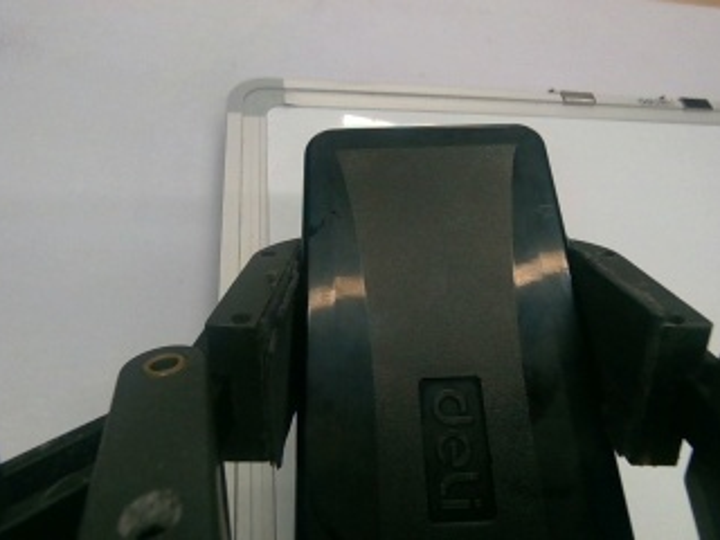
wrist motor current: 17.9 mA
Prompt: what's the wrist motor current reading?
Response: The wrist motor current is 17.9 mA.

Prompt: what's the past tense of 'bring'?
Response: Brought

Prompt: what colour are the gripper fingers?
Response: The gripper fingers are black.

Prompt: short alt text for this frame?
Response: Gripper in front of a framed whiteboard

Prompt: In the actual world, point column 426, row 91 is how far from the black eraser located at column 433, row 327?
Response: 187 mm

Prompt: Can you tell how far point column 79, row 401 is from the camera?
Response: 153 mm

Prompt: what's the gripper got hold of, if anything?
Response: A black deli eraser

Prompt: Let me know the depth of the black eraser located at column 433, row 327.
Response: 82 mm

